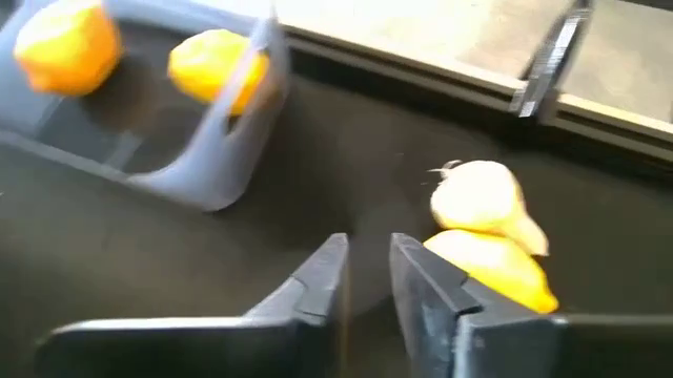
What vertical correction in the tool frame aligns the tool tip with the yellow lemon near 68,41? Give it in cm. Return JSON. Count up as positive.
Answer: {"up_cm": 7.0}
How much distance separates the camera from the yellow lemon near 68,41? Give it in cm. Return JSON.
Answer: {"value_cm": 23.1}
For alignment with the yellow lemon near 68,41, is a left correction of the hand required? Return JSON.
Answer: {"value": true}
